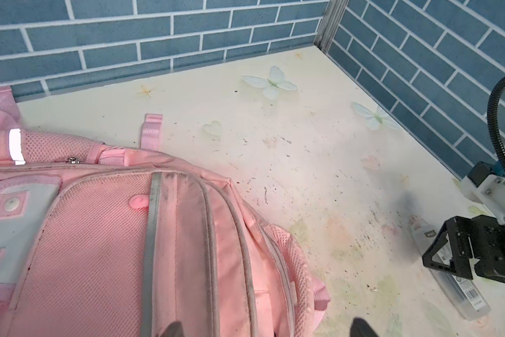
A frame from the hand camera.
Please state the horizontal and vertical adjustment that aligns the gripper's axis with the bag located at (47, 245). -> Left 7.5 inches, down 3.2 inches
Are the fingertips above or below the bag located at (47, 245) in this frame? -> Below
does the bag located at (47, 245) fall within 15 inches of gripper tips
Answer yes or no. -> Yes
